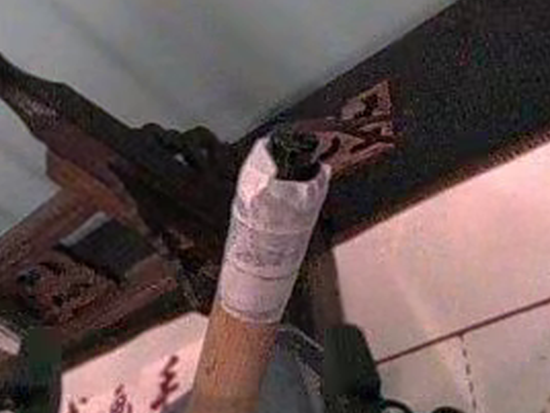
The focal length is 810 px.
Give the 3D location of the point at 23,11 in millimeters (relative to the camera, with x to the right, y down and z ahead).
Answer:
(-114, -88, 348)

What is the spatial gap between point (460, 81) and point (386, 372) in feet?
0.38

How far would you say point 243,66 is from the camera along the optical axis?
38.1 centimetres

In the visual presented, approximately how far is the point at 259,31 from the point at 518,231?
0.15 metres

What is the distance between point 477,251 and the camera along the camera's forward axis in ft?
0.92

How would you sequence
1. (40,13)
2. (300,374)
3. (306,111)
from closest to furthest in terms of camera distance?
(300,374) < (40,13) < (306,111)

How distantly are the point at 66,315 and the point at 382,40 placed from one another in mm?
184

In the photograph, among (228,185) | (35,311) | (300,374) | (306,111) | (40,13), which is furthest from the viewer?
(306,111)

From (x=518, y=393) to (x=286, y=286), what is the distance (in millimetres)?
124

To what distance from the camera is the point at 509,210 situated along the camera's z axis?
278 mm

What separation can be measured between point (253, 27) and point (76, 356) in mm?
189

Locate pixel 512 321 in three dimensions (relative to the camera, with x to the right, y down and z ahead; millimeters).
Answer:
(70, 33, 261)

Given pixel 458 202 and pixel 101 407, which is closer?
pixel 458 202

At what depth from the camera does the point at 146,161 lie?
255 millimetres

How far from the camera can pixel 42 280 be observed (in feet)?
1.00

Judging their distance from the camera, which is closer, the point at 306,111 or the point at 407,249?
the point at 407,249

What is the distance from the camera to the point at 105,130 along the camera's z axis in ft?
0.81

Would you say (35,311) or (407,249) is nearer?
(407,249)

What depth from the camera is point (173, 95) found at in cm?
39.5

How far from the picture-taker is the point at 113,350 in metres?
0.40

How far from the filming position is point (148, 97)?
39.5 centimetres

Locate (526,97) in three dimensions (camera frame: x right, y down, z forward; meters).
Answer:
(0.087, -0.039, 0.296)

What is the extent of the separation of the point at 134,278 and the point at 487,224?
0.412 ft
